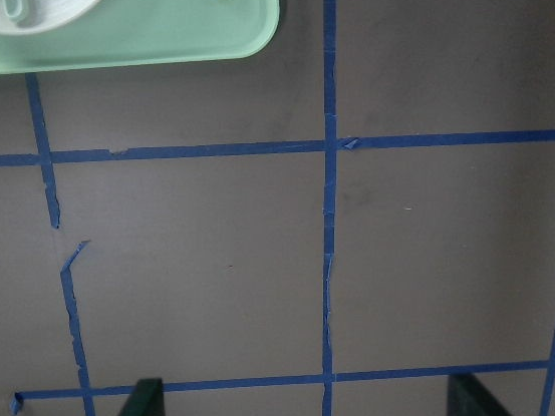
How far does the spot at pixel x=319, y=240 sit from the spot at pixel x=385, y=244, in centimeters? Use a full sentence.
The Euclidean distance from the spot at pixel x=385, y=244 to the spot at pixel x=319, y=240 measures 6.3 centimeters.
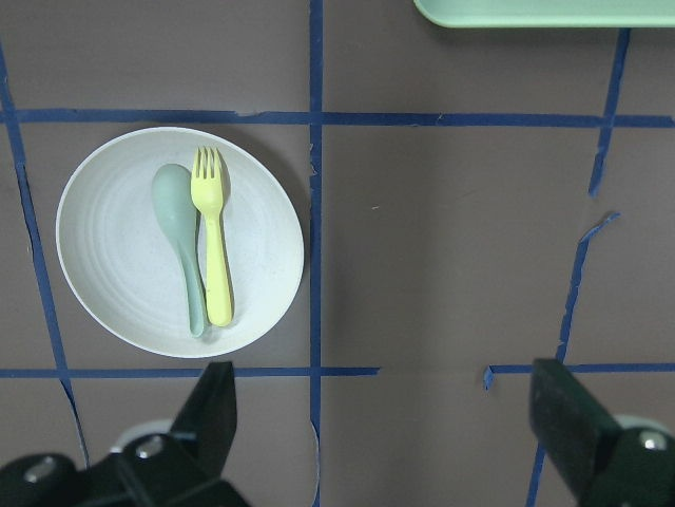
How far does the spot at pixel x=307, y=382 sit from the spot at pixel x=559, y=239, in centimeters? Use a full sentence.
The Euclidean distance from the spot at pixel x=559, y=239 to the spot at pixel x=307, y=382 measures 27.0 centimeters.
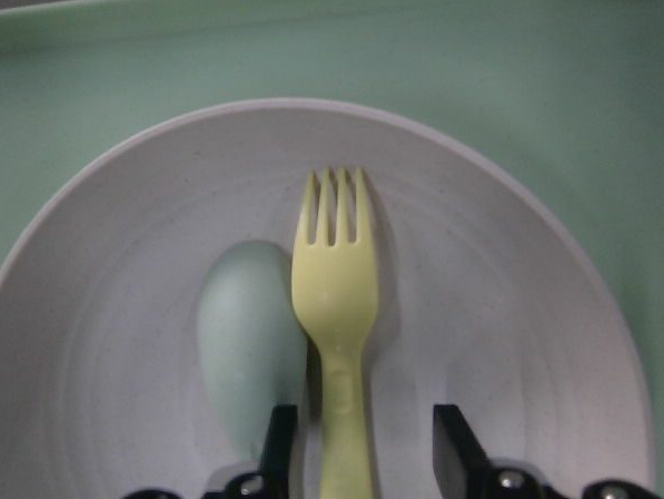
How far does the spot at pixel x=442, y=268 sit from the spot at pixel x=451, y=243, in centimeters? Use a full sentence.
The Euclidean distance from the spot at pixel x=451, y=243 to the spot at pixel x=442, y=268 measures 0.8 centimeters.
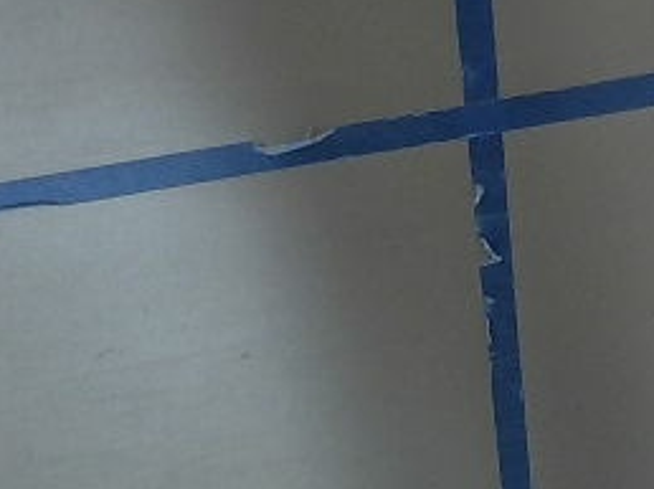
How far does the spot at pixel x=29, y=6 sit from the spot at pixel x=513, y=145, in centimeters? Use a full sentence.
The Euclidean distance from the spot at pixel x=513, y=145 to the spot at pixel x=29, y=6 measures 13.7 centimeters.
